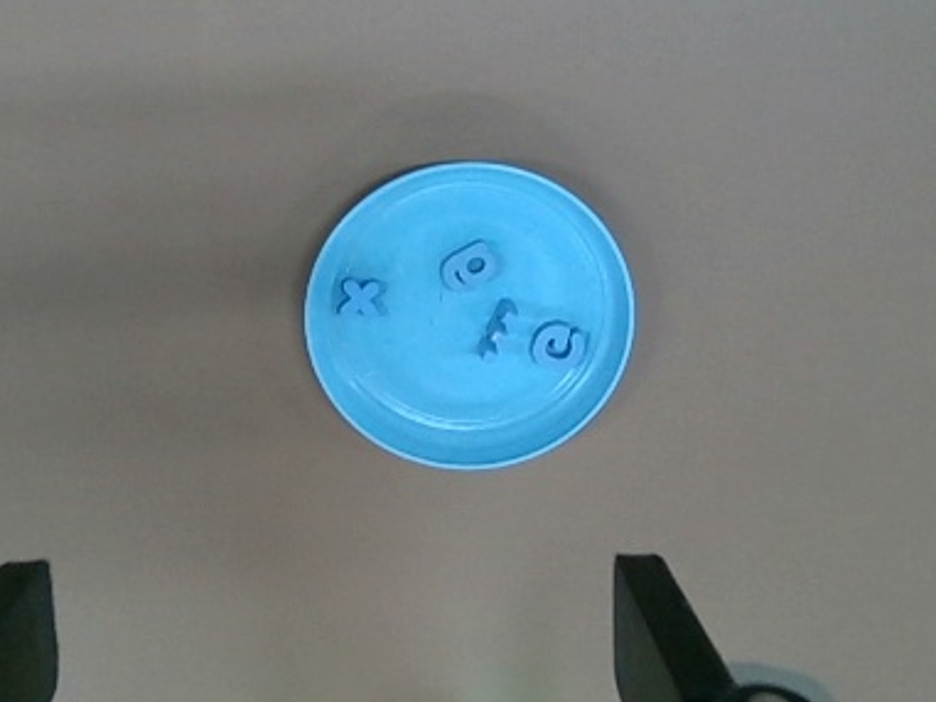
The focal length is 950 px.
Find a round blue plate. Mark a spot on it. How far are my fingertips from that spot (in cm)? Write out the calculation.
Where the fingertips would meet: pixel (333, 573), depth ≈ 16.4 cm
Round blue plate: pixel (470, 308), depth ≈ 59.1 cm
Ahead = object depth - fingertip depth = 59.1 - 16.4 = 42.7 cm
Right of the fingertips ≈ 5.7 cm
Down from the fingertips ≈ -1.0 cm
Distance = √(ahead² + right² + down²) = √(42.7² + 5.7² + (-1.0)²) = 43.1 cm
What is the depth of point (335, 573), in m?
0.650
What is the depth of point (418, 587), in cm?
65.1
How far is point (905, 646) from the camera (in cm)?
65.1
